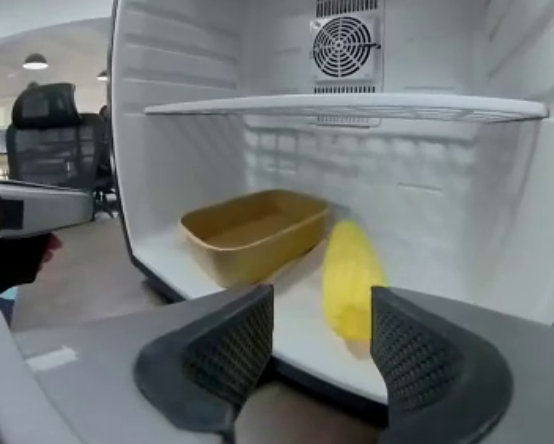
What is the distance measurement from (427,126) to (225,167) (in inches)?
11.97

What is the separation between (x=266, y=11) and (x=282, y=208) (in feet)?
1.048

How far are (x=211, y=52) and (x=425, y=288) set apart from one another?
0.414m

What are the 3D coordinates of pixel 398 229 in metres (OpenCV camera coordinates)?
(0.157, 0.015, 0.289)

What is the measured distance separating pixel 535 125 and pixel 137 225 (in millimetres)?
388

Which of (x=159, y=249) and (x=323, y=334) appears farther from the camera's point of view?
(x=159, y=249)

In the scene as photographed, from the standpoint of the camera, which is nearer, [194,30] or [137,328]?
[137,328]

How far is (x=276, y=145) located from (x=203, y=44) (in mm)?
188

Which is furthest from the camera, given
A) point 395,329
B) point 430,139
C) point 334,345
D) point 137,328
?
point 430,139

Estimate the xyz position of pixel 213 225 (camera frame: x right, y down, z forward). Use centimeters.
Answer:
(-8.1, 0.6, 31.2)

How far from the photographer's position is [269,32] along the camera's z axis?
29.9 cm

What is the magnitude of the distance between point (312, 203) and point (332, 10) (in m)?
0.273

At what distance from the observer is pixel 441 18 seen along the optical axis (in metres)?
0.161

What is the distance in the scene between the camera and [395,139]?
0.255 metres

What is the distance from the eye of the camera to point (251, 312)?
0.103 meters

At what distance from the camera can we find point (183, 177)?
330 mm

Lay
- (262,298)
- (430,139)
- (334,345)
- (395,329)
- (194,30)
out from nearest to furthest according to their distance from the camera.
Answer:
(395,329) < (262,298) < (334,345) < (430,139) < (194,30)

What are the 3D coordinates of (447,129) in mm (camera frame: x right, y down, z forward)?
(195, -98, 213)

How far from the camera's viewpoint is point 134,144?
0.265 metres

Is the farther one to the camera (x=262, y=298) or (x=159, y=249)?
(x=159, y=249)

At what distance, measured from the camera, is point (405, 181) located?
0.265 meters

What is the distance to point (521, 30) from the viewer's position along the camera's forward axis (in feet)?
0.209

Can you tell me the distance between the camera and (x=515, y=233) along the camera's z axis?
0.098 m
